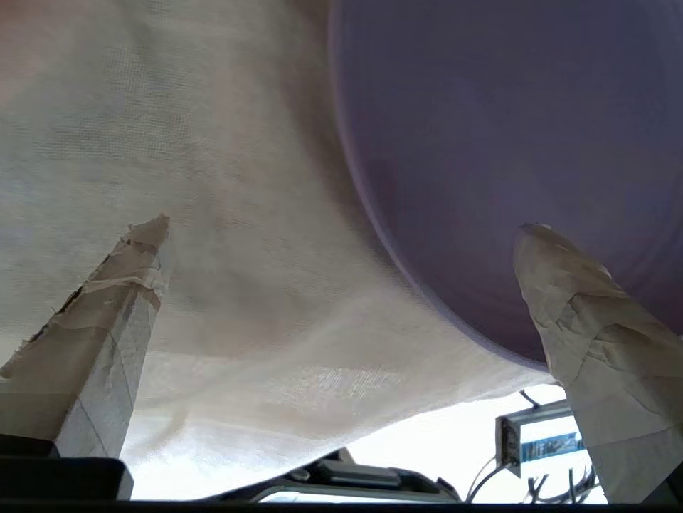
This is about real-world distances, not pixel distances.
The straight-line distance between the spot at pixel (528, 118) and the spot at pixel (455, 218) is 5.5 centimetres.
Measured from the camera, the spot at pixel (455, 218) is 16.7 centimetres away.
Comparing the spot at pixel (306, 53) with the spot at pixel (528, 118), the nearer to the camera is the spot at pixel (306, 53).
Relative to the camera, the spot at pixel (292, 107) sits at a depth of 15.4 centimetres.
The camera is separated from the spot at pixel (602, 318) by 9.5 centimetres.
The spot at pixel (501, 60) is at a depth of 17.7 centimetres.
The straight-line distance between the spot at pixel (292, 107) and the spot at pixel (501, 60) is 8.3 centimetres.
The estimated distance from the spot at pixel (602, 318) to the spot at pixel (306, 53) is 11.3 centimetres.
